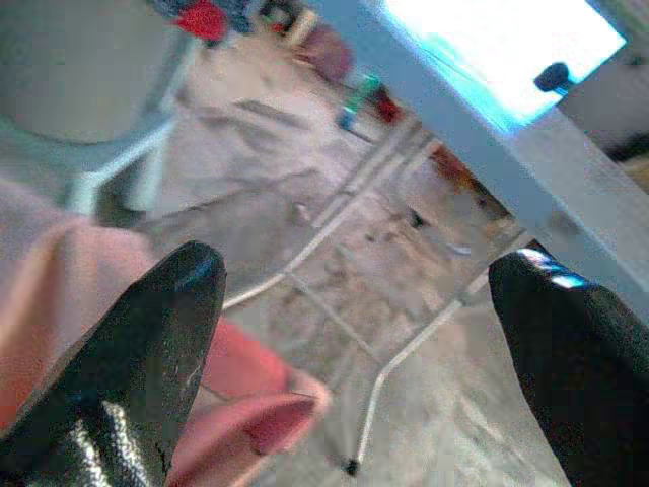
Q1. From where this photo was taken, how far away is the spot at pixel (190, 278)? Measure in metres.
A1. Roughly 0.079 m

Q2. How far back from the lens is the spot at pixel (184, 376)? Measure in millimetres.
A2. Roughly 78 mm

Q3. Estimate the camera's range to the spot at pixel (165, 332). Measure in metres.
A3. Roughly 0.067 m

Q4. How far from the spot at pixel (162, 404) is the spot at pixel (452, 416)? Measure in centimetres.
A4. Roughly 124.6 cm

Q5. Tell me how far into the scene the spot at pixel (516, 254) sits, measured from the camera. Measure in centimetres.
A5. Roughly 9.3 cm

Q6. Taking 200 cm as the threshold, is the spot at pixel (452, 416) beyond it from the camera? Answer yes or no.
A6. No

